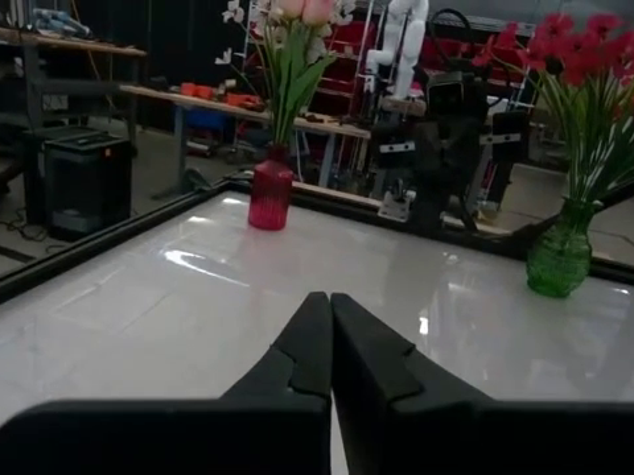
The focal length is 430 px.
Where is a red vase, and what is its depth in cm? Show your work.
Location: (272, 173)
Edges: (267, 230), (277, 146)
Size in the image = √((277 − 267)² + (230 − 146)²) = 85 px
Real size ≈ 12.5 cm
Depth = focal length × real size ÷ size in the image = 430 × 12.5 ÷ 85 = 63.2 cm
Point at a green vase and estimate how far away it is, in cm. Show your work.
Location: (560, 255)
Edges: (553, 297), (568, 199)
Size in the image = √((568 − 553)² + (297 − 199)²) = 99 px
Real size ≈ 13.2 cm
Depth = focal length × real size ÷ size in the image = 430 × 13.2 ÷ 99 = 57.3 cm
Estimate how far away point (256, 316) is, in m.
0.427
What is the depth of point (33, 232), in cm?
237.7
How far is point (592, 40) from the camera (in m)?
0.428
